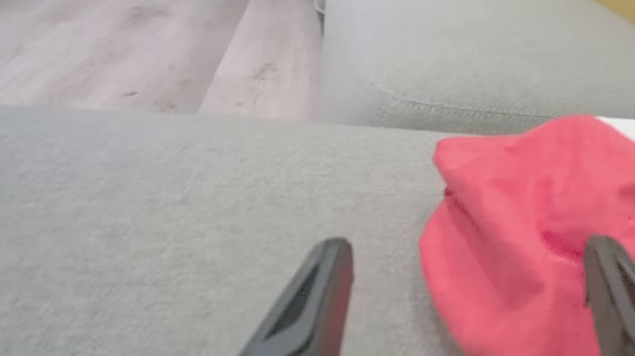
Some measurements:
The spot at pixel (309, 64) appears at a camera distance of 168.4 cm.
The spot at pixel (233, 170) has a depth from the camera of 34.4 cm.
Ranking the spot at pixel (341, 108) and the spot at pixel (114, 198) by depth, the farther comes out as the spot at pixel (341, 108).
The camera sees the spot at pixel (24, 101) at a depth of 133.8 cm.
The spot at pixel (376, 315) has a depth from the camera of 23.5 cm.
